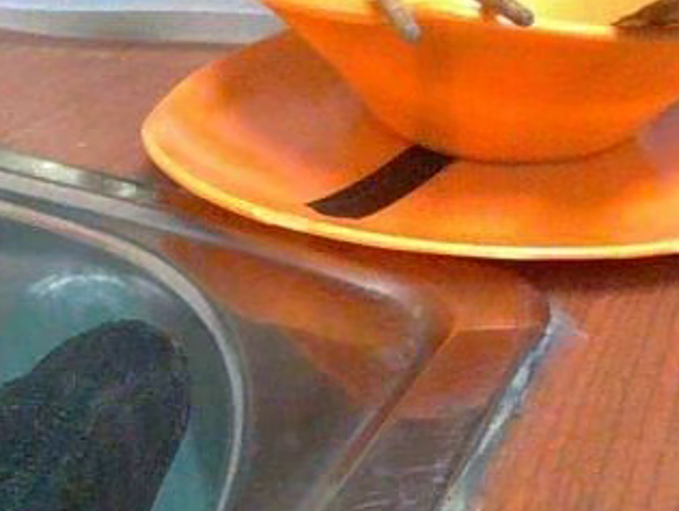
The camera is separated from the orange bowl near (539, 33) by 195 mm.
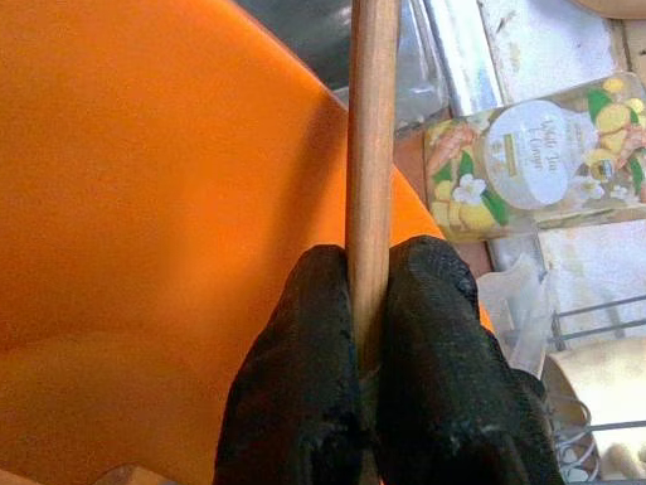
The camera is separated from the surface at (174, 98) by 83 mm.
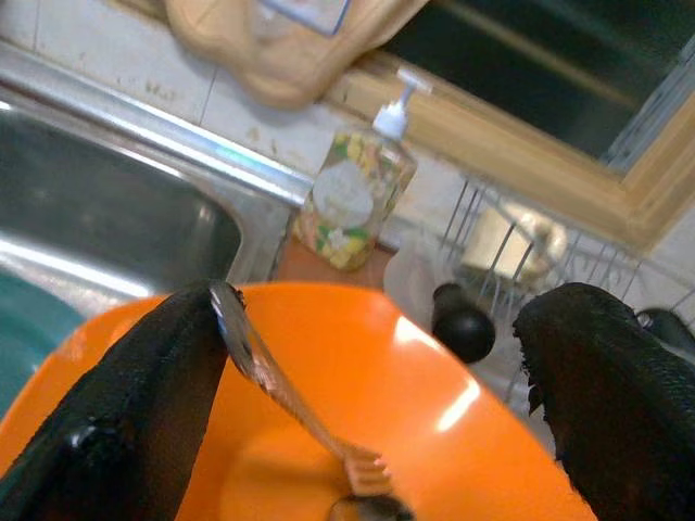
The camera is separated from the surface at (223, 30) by 452 mm.
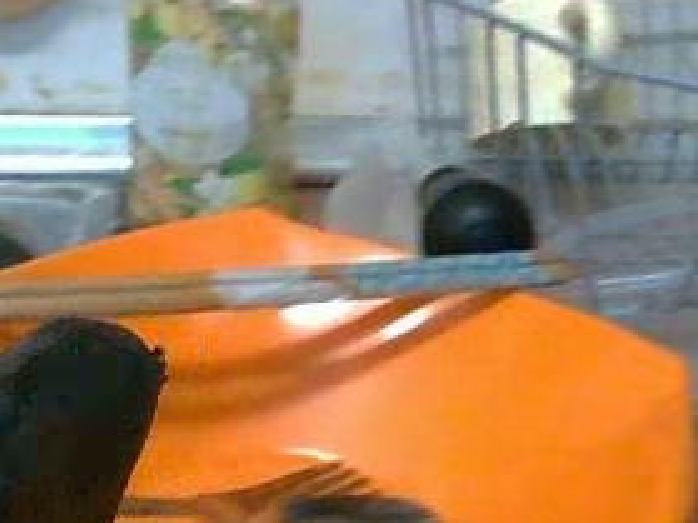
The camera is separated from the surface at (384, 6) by 617 mm.
